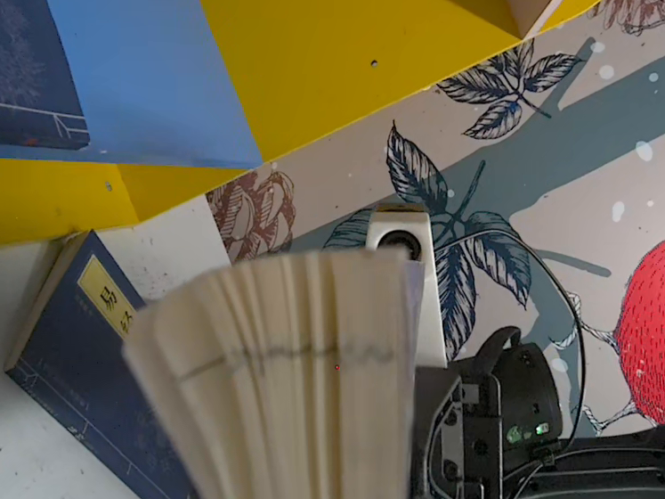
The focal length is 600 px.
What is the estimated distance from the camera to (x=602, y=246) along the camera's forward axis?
76.0cm

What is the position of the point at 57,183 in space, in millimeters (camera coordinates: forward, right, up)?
(470, -213, 49)

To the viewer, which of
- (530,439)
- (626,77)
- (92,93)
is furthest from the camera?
(626,77)

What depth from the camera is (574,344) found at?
0.777 metres

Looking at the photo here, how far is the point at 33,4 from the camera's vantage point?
24.3 centimetres

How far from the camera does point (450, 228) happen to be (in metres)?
0.799

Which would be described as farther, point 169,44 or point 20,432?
point 169,44

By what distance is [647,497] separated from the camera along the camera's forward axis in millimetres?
414

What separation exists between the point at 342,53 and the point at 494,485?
1.200 feet

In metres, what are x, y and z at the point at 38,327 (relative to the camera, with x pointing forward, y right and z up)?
(0.394, -0.189, -0.046)

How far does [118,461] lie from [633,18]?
2.402ft

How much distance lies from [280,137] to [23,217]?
22.4 centimetres

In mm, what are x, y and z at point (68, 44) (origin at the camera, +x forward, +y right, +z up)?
(286, -126, 92)

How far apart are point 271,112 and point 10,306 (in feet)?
0.867

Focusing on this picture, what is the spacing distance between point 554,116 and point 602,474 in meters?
0.469

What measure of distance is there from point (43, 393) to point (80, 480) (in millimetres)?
60

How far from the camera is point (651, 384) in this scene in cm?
76.5

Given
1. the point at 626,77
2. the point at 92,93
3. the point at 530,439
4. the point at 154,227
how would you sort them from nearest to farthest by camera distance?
the point at 92,93, the point at 530,439, the point at 154,227, the point at 626,77

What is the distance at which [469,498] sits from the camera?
28.8cm

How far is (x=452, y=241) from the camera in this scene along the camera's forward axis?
0.799m

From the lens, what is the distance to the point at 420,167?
0.801 meters

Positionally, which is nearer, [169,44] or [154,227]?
[169,44]

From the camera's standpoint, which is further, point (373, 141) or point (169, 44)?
point (373, 141)
